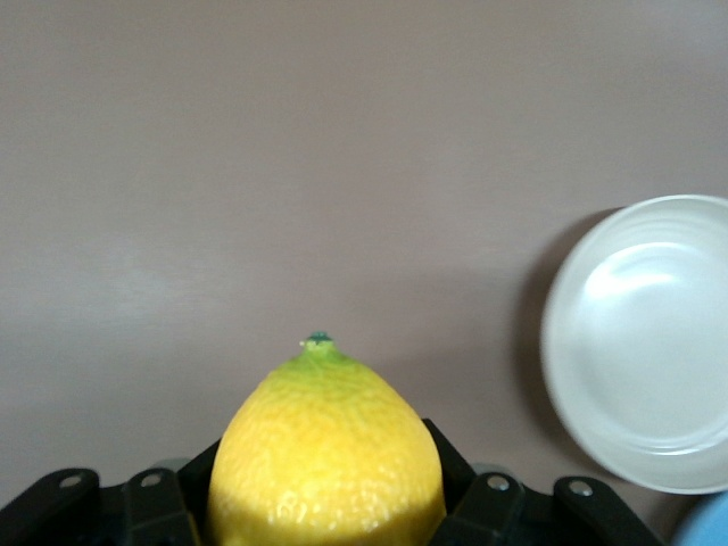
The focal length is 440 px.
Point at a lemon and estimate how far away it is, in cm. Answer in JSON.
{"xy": [327, 461], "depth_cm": 9.3}
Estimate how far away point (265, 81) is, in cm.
29.6
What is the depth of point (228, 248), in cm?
29.2
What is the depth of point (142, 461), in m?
0.28
